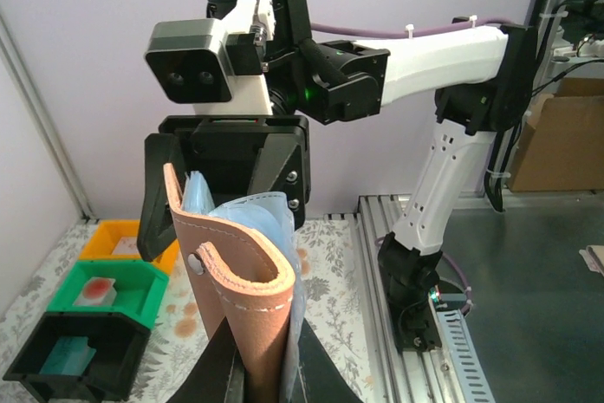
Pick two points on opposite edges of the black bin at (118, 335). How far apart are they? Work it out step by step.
Actual size: about 18.6 cm
Edge pixels: (17, 356), (140, 360)
Size in the image = sqrt((140 - 17)^2 + (360 - 356)^2) = 123 px
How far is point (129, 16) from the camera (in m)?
0.72
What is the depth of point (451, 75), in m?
0.38
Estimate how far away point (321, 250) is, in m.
0.80
